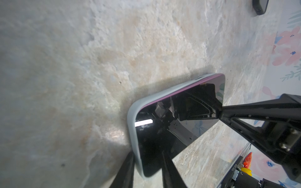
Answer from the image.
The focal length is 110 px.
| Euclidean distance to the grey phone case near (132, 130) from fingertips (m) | 0.03 |
